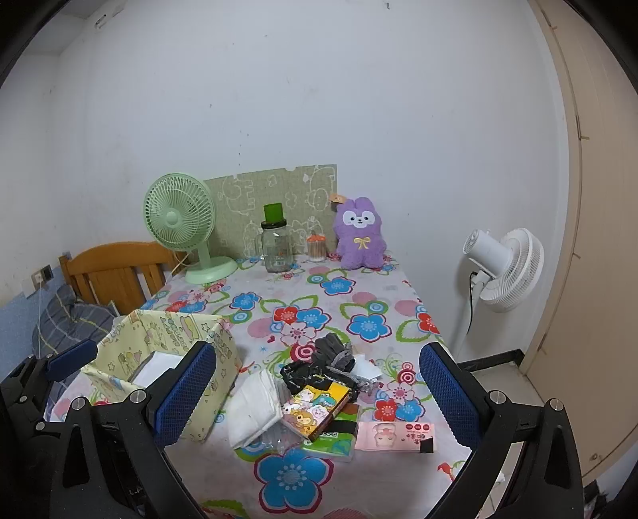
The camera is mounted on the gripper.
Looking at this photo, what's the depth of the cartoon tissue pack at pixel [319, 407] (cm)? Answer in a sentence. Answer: The camera sees the cartoon tissue pack at pixel [319, 407] at a depth of 23.2 cm.
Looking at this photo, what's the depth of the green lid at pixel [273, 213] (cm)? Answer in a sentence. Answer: The camera sees the green lid at pixel [273, 213] at a depth of 62.8 cm.
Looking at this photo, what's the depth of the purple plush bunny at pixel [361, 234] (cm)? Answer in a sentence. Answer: The camera sees the purple plush bunny at pixel [361, 234] at a depth of 64.7 cm.
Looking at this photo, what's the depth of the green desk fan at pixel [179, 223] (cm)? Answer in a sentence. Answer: The camera sees the green desk fan at pixel [179, 223] at a depth of 53.9 cm.
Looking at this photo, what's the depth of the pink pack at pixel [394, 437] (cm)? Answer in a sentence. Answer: The camera sees the pink pack at pixel [394, 437] at a depth of 22.0 cm.
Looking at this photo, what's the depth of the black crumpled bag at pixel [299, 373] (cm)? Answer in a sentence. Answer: The camera sees the black crumpled bag at pixel [299, 373] at a depth of 30.3 cm.
